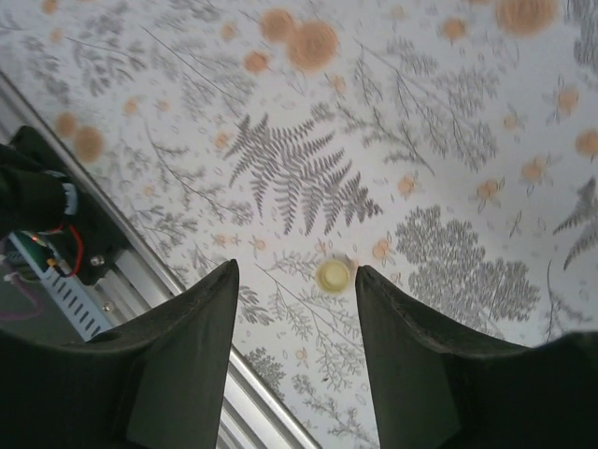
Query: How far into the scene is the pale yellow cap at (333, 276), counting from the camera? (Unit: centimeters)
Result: 32.7 cm, roughly.
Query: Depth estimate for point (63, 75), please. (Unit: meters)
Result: It's roughly 0.418 m from the lens.
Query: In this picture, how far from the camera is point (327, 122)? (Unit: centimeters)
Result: Approximately 33.0 cm.
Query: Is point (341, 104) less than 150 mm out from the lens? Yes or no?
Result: no
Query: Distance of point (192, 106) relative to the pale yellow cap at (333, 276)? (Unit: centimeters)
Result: They're about 21.9 cm apart.
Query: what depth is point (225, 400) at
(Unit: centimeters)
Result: Looks like 35.6 cm.
